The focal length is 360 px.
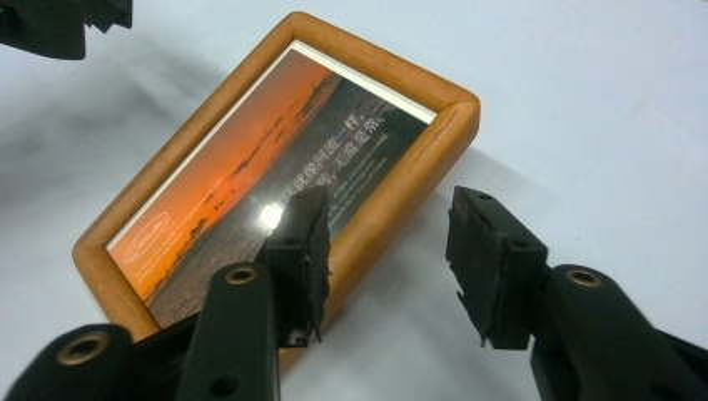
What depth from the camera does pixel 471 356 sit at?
15.1cm

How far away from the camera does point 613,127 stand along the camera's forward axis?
0.671ft

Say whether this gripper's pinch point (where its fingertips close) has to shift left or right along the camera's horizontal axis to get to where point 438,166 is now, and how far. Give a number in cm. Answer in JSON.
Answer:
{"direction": "right", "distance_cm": 2.5}

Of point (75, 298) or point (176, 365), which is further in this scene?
point (75, 298)

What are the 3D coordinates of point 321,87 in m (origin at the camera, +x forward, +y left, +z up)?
(0.173, 0.015, 0.054)

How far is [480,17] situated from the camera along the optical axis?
10.76 inches

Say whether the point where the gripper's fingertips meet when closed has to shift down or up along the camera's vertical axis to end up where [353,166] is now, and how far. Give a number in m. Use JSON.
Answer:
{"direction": "up", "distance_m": 0.021}

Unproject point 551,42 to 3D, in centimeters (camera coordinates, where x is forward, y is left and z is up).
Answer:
(24.9, -13.7, 10.9)

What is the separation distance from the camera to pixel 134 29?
318mm

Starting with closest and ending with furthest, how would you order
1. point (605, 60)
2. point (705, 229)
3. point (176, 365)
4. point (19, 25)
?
point (176, 365), point (19, 25), point (705, 229), point (605, 60)

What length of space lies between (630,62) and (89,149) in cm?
36.0

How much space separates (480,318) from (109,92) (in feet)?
1.003

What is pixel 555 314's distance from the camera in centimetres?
6.3

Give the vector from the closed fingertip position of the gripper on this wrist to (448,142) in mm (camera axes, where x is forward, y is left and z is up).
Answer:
(30, -28, 29)

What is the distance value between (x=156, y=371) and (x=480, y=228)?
70 millimetres

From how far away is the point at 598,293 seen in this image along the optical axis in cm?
6.3

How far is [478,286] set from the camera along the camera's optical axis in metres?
0.083

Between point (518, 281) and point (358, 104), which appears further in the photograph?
point (358, 104)

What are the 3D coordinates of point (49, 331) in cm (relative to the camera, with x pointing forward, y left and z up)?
(17.6, 14.8, -6.4)

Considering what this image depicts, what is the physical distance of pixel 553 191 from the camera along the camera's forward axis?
0.187m

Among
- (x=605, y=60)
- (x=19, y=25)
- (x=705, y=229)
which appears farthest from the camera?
(x=605, y=60)

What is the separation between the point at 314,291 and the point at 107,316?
0.132m

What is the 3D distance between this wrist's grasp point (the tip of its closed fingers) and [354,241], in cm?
2.9

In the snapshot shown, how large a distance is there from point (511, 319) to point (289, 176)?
0.111 metres

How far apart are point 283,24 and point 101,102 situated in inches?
6.70

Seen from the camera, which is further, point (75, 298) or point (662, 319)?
point (75, 298)

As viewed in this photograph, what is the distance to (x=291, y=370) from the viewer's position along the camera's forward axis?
156 mm
